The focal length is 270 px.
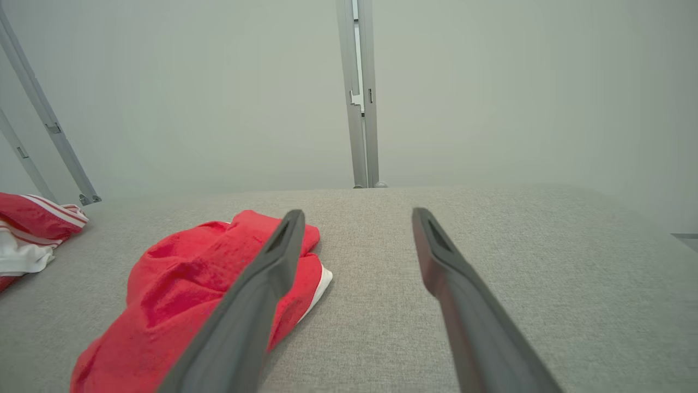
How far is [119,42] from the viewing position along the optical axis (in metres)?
0.704

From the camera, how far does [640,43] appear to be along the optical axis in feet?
1.773

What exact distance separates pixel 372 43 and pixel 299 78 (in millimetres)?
199

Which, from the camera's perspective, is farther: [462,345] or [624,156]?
[624,156]

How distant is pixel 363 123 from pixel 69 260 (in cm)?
63.4

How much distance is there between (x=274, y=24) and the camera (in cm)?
64.0

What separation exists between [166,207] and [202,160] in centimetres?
40.2

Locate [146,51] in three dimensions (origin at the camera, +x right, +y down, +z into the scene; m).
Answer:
(-0.544, -0.389, 0.706)

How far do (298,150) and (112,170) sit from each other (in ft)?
2.247

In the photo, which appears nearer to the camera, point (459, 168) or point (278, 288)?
point (278, 288)

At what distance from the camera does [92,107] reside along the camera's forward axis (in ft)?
2.636

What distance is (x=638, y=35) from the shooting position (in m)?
0.534

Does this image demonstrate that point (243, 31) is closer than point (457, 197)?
No

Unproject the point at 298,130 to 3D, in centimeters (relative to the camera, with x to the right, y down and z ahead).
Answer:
(-13.9, -17.9, 75.0)

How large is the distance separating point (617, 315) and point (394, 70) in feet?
1.990

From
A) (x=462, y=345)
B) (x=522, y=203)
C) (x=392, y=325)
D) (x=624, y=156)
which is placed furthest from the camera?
(x=624, y=156)

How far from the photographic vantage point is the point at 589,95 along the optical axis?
1.990ft

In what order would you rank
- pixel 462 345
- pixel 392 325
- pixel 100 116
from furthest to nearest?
pixel 100 116
pixel 392 325
pixel 462 345

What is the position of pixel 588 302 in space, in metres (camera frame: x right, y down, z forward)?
(0.216, 0.097, 0.233)

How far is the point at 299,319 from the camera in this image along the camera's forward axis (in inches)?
9.04

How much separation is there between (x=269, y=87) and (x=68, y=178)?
849 millimetres

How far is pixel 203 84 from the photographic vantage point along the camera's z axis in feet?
2.386

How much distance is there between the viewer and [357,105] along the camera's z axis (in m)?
0.701
